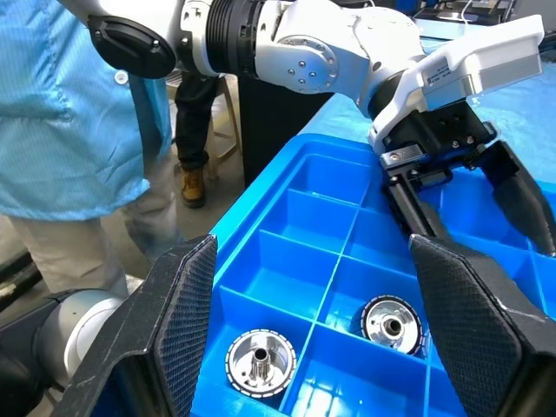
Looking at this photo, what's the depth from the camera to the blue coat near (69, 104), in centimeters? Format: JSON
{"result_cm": 42.8}
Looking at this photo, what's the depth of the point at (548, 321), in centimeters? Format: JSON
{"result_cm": 6.1}
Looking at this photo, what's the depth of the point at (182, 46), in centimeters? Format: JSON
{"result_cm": 25.9}
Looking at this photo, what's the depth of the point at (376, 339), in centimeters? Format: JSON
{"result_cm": 19.4}
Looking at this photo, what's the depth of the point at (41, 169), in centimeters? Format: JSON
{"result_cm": 46.7}
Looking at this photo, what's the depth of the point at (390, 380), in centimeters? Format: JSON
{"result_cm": 18.4}
